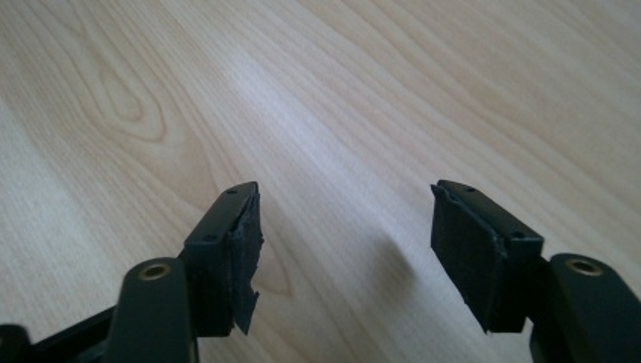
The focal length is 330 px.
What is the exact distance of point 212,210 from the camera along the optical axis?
7.8cm

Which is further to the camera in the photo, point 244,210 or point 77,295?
point 77,295

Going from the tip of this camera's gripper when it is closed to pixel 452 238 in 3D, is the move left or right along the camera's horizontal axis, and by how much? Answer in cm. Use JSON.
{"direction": "right", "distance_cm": 2.6}

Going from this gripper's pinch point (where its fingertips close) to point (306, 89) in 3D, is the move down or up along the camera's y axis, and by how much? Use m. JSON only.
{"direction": "up", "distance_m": 0.047}

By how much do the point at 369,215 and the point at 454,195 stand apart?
42 mm

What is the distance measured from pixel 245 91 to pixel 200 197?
51 millimetres

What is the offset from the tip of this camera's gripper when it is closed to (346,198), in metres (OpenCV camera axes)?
(0.001, 0.000, 0.014)

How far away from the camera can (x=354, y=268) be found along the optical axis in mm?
115

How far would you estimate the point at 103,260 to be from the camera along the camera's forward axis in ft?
0.350

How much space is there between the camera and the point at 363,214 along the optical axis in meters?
0.124

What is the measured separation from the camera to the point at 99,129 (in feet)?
0.414

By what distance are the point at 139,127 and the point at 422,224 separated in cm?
11.6

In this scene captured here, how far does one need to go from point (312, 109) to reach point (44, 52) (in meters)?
0.116

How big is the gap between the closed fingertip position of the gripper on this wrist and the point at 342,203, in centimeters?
1.3

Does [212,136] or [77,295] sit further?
[212,136]

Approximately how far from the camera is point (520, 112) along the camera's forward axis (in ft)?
0.508

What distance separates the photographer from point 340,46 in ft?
0.526

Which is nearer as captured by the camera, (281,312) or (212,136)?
(281,312)

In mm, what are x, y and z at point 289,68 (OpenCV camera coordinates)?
(-14, -51, 150)

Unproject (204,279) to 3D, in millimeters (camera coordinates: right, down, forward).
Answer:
(-23, 20, 66)

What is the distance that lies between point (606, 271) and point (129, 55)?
0.576ft

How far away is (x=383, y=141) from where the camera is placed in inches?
5.48

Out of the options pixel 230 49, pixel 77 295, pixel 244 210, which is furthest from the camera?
pixel 230 49

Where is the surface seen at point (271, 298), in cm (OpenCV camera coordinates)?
(-1.6, 3.9, 10.8)

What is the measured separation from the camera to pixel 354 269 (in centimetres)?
11.5

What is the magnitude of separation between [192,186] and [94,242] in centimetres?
3.6

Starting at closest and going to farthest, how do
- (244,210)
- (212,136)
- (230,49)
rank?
(244,210)
(212,136)
(230,49)
